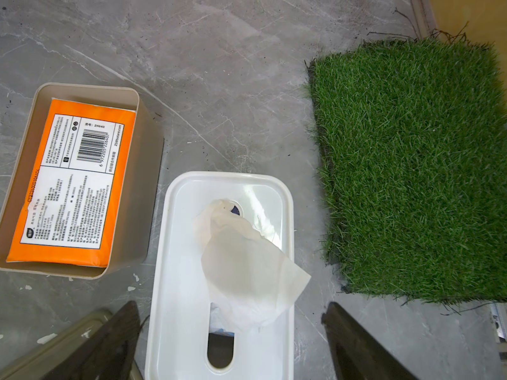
Q: After going 20 cm forward, am I still short of the white plastic box at pixel (180,263)? Reply YES or NO.
A: NO.
Q: My fingers vs the white plastic box at pixel (180,263): how far apart, left to right?
A: Left: 5 cm.
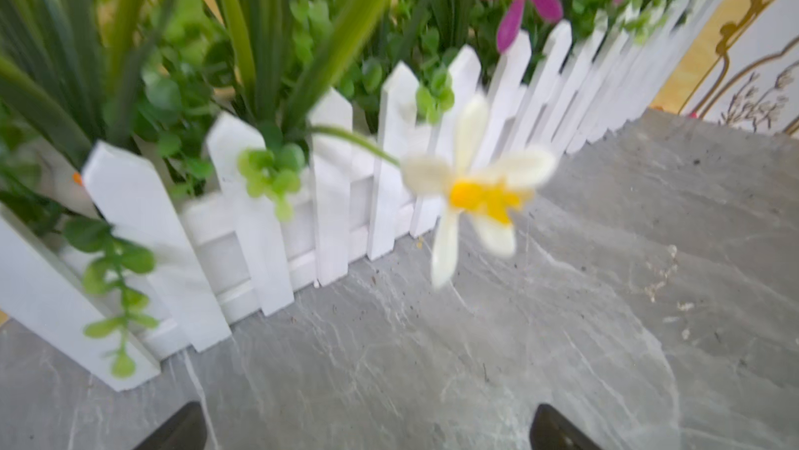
Q: After going 3.7 cm forward, am I still short of the white fence at pixel (245,233)? Reply YES or NO.
A: YES.
Q: My fingers vs the white fence at pixel (245,233): how far apart, left to right?
A: Left: 5 cm.
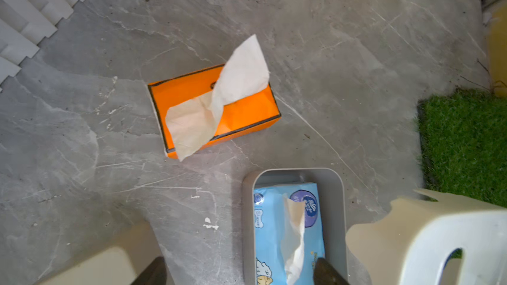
Q: After going 12 cm forward, am I still short of the open grey tissue box at pixel (334,206)? Reply YES or NO.
A: YES.
Q: My fingers vs the open grey tissue box at pixel (334,206): how far apart, left to right?
A: Right: 13 cm.
